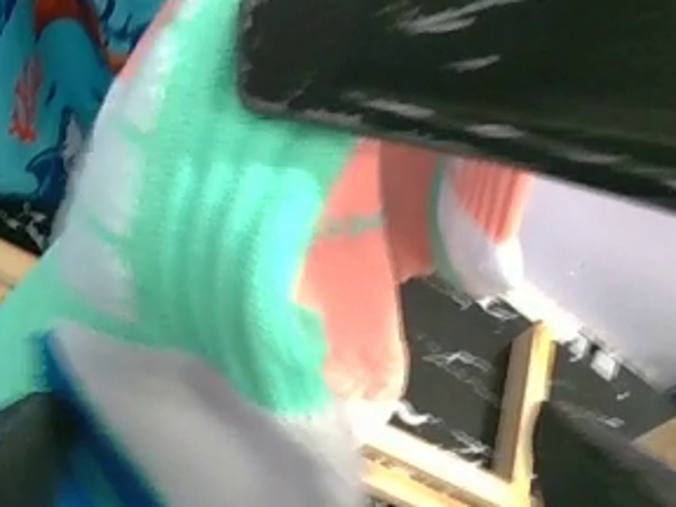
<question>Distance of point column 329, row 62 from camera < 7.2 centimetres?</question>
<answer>no</answer>
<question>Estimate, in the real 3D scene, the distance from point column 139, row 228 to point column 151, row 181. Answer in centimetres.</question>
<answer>0.7 centimetres</answer>
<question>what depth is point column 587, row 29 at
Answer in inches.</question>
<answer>3.3 inches</answer>
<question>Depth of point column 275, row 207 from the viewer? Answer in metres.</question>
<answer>0.109 metres</answer>
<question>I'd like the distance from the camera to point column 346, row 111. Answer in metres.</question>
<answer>0.095 metres</answer>
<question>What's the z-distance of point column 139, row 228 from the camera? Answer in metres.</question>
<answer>0.119 metres</answer>
